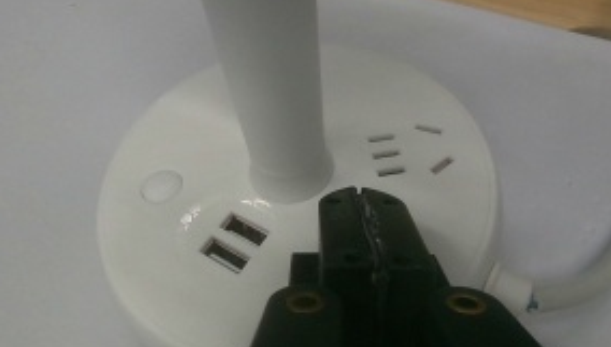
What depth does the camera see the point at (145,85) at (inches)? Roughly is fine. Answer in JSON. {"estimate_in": 8}
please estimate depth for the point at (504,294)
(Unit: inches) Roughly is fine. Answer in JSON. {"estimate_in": 5}
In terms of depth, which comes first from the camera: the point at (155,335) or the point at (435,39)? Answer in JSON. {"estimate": "point at (155,335)"}
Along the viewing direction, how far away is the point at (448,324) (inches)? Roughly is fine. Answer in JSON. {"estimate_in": 3}
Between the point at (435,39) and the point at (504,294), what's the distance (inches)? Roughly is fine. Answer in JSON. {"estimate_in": 5}
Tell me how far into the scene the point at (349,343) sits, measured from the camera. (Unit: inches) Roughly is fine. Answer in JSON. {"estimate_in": 3}
